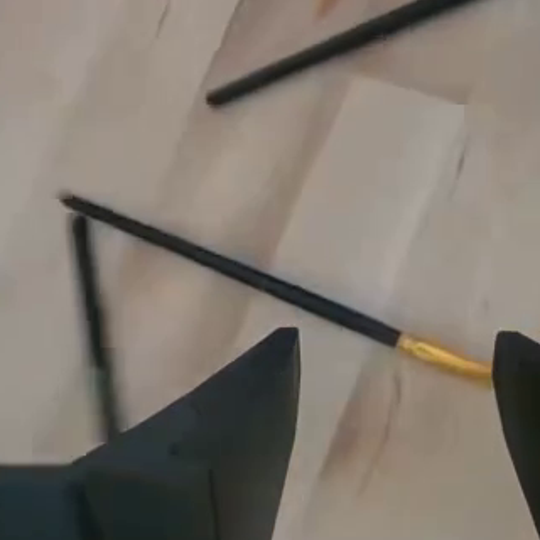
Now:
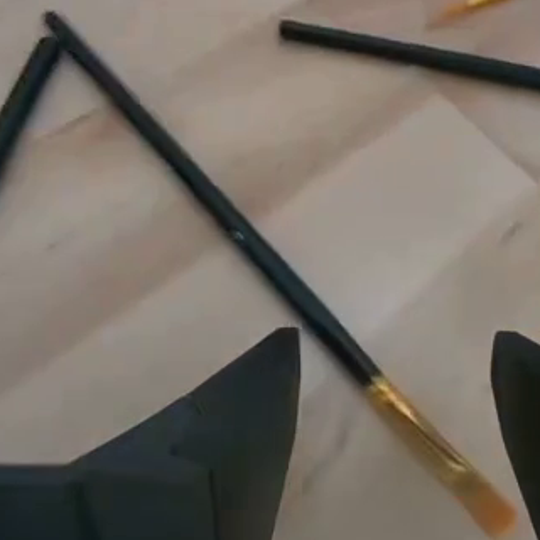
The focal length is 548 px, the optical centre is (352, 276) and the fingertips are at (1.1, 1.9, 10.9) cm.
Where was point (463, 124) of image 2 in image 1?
[383, 88]
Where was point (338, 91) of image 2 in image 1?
[275, 123]
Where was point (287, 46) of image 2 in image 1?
[221, 110]
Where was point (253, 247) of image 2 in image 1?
[275, 288]
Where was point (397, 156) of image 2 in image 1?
[344, 151]
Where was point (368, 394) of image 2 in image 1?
[402, 349]
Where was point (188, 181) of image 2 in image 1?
[209, 265]
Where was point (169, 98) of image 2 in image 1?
[167, 206]
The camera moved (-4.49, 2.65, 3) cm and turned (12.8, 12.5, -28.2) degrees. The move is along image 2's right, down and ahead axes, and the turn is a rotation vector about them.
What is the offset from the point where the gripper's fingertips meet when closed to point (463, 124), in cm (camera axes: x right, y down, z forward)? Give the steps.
Match in image 1: (383, 88)
Lens distortion: small
Without the rotation = (383, 88) rotated by (-12.8, -12.5, 28.2) degrees = (321, 220)
Disparity in x = 321 − 463 = -142 px
Pixels from centre = 321 − 352 = -31 px
Depth = (focal length × move right − pixels from centre × move ahead) ÷ disparity = (548 × (-4.49) − (-31) × 3) ÷ (-142) = (-2460.52 − (-93)) ÷ (-142) = -2367.52 ÷ (-142) = 16.7 cm
Right of the camera = (x − centre x) × depth ÷ focal length = (463 − 352) × 16.7 ÷ 548 = 3.4 cm
Down from the camera = (y − centre y) × depth ÷ focal length = (124 − 276) × 16.7 ÷ 548 = -4.6 cm
Offset = (right, down, depth) − fingertips = (3.4, -4.6, 16.7) − (1.1, 1.9, 10.9) = (2.3, -6.5, 5.8) cm
Would closing now pinch that exact spot? no
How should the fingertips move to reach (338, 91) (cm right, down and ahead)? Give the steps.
Match in image 1: (275, 123)
Lens distortion: small
Without the rotation = (275, 123) rotated by (-12.8, -12.5, 28.2) degrees = (212, 195)
Disparity in x = 212 − 338 = -126 px
Pixels from centre = 212 − 352 = -140 px
Depth = (focal length × move right − pixels from centre × move ahead) ÷ disparity = (548 × (-4.49) − (-140) × 3) ÷ (-126) = (-2460.52 − (-420)) ÷ (-126) = -2040.52 ÷ (-126) = 16.2 cm
Right of the camera = (x − centre x) × depth ÷ focal length = (338 − 352) × 16.2 ÷ 548 = -0.4 cm
Down from the camera = (y − centre y) × depth ÷ focal length = (91 − 276) × 16.2 ÷ 548 = -5.5 cm
Offset = (right, down, depth) − fingertips = (-0.4, -5.5, 16.2) − (1.1, 1.9, 10.9) = (-1.5, -7.4, 5.3) cm
Would closing now pinch that exact spot? no
